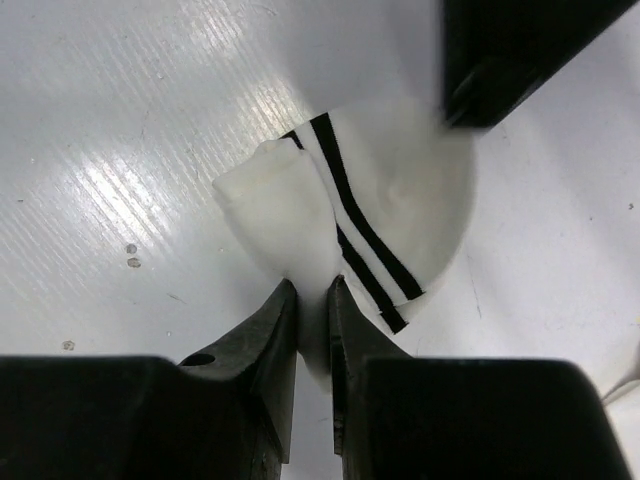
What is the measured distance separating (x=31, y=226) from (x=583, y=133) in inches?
9.11

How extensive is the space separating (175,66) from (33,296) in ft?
0.324

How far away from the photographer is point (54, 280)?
0.467 ft

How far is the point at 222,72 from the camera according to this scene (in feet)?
0.484

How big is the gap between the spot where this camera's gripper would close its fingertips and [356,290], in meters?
0.022

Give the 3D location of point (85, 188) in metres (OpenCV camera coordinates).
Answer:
(-0.088, -0.018, 0.142)

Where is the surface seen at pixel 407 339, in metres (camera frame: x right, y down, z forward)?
(0.034, 0.044, 0.171)

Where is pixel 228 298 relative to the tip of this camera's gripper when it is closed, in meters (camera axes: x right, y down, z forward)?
(-0.034, 0.005, 0.006)

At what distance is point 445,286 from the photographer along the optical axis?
172mm

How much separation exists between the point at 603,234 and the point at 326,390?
0.149 metres

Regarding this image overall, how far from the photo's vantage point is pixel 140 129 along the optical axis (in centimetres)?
14.3

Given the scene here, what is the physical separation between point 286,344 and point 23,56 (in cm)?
13.5

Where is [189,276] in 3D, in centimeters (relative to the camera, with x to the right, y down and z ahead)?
(-5.3, 1.5, 15.1)

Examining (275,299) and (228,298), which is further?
(228,298)

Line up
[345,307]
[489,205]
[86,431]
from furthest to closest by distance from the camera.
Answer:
[489,205], [345,307], [86,431]

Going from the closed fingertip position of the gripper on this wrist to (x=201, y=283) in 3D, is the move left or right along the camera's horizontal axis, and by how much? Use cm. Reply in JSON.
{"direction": "left", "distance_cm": 4.4}

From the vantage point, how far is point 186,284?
15.1 cm

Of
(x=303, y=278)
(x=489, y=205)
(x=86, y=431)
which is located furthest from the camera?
(x=489, y=205)

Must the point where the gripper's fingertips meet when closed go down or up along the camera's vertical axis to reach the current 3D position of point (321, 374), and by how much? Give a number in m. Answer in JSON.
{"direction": "down", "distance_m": 0.032}

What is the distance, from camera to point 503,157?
0.565ft

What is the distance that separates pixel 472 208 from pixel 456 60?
0.092 meters

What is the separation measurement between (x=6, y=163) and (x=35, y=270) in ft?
0.127

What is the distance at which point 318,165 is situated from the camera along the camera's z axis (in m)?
0.156

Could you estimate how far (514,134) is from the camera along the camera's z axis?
0.172 m

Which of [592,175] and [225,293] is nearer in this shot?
[225,293]

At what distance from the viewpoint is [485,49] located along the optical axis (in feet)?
0.286

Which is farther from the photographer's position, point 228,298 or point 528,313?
point 528,313
